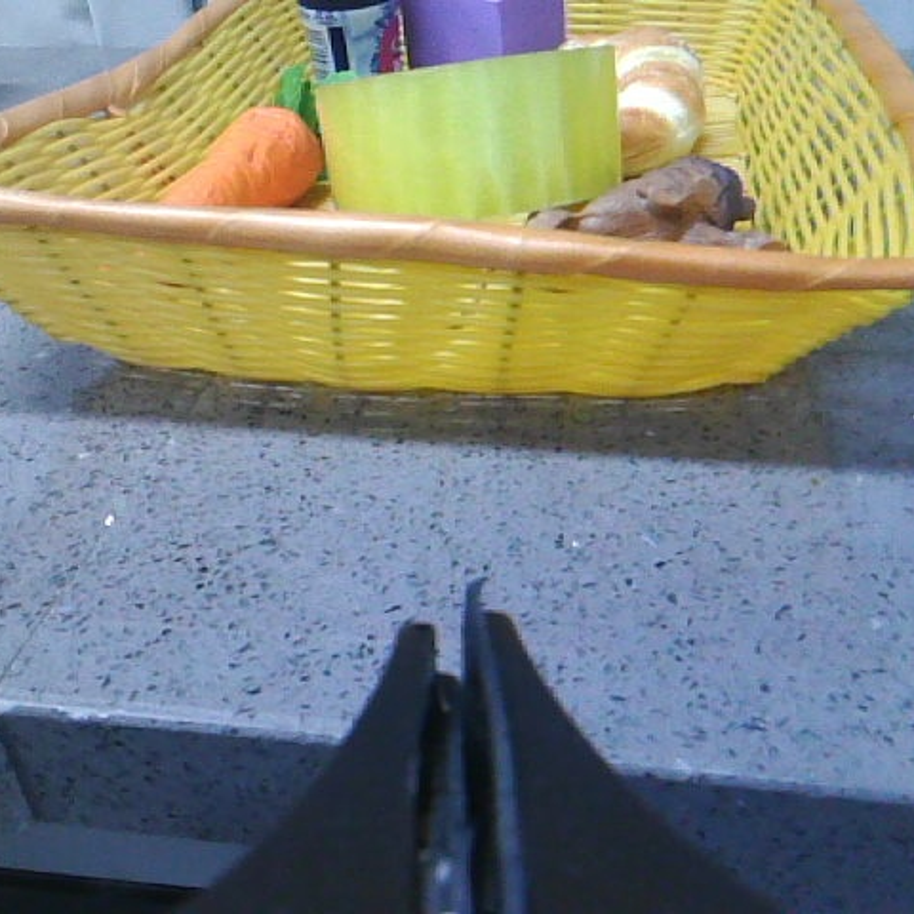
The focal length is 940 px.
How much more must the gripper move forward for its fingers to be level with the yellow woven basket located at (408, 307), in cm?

About 14 cm.

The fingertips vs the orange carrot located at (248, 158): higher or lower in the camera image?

Lower.

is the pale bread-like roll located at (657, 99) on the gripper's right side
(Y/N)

Y.

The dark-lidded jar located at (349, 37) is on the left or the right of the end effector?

Left.

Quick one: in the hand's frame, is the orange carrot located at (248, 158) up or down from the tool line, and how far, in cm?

4 cm up.

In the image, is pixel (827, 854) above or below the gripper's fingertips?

Below.

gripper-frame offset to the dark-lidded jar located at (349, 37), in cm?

5 cm left, 9 cm up, 38 cm forward.

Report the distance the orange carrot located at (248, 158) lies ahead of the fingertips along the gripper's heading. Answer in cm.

About 28 cm.

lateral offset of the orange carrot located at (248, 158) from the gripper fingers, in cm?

8 cm left.

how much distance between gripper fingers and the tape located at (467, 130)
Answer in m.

About 0.23 m.

